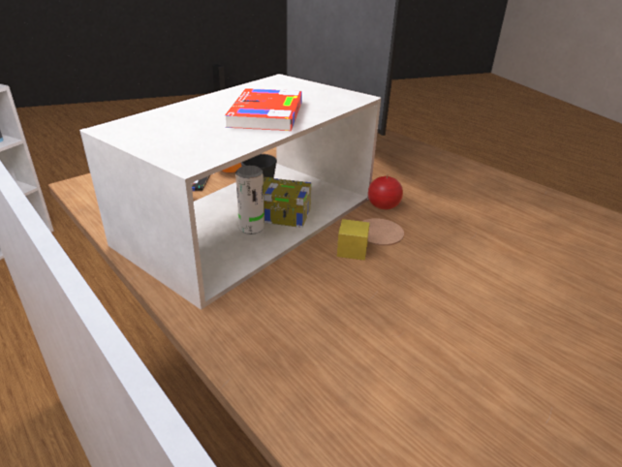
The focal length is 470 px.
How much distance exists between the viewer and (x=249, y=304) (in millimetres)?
795

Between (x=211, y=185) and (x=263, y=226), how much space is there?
26.8 centimetres

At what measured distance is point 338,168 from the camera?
1132 mm

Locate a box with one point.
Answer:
[286, 202]

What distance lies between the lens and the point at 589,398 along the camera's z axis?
66.1cm

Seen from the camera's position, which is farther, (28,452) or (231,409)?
(28,452)

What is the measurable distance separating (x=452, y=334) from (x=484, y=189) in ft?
1.807

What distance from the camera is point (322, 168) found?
3.822 feet

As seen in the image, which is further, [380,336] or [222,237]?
[222,237]

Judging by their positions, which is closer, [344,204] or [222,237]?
[222,237]

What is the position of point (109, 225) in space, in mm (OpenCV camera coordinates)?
(-386, -16, 881)

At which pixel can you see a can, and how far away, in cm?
[250, 199], 91.3 cm

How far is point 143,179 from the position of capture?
2.375ft

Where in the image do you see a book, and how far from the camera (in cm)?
[264,109], 84.2 cm

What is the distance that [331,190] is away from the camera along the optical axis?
1138mm

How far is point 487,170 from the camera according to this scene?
4.217 feet

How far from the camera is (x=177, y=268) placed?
0.773 meters

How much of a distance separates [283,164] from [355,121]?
0.270 meters

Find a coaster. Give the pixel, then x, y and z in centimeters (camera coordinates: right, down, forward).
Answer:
(384, 233), at (15.3, -0.1, 99.4)

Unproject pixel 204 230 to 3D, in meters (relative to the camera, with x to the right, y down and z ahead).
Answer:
(-0.222, -0.007, 0.970)

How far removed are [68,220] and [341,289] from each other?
202.8 centimetres
